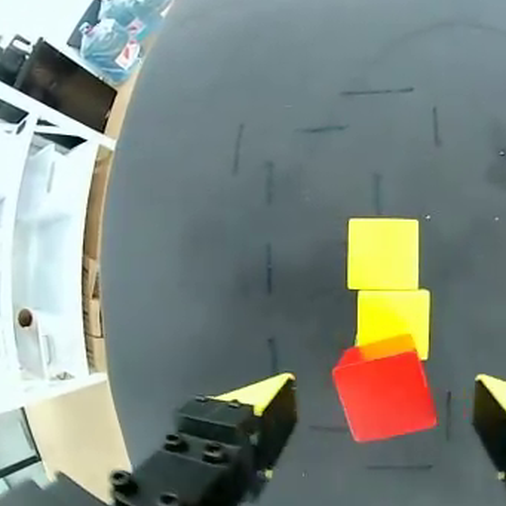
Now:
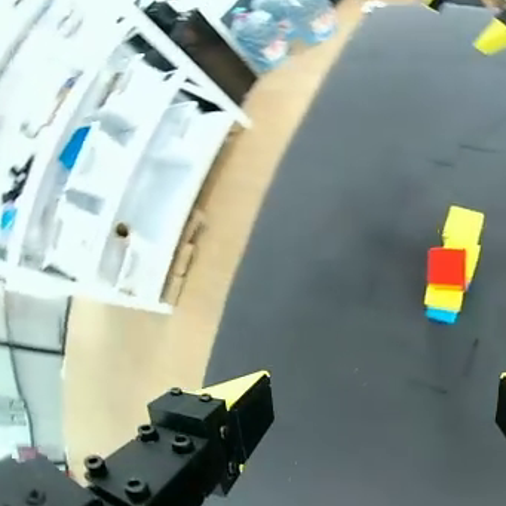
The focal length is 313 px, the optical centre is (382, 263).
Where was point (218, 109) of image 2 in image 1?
[80, 140]
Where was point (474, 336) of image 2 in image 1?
[448, 384]
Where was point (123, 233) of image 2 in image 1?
[27, 321]
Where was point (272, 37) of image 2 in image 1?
[122, 43]
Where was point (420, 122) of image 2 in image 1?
[276, 75]
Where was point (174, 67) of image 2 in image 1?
[25, 114]
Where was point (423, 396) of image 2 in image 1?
[402, 475]
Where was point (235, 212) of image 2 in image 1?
hidden
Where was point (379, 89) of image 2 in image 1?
[213, 51]
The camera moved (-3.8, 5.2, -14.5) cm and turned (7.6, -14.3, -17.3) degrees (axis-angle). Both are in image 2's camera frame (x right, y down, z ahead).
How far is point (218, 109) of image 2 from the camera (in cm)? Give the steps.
Same point in image 1: (80, 140)
Lens distortion: too large to triangulate
Estimated depth ~ 138.5 cm
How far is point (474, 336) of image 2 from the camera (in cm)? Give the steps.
Same point in image 1: (448, 384)
Lens distortion: too large to triangulate
Estimated depth ~ 33.1 cm
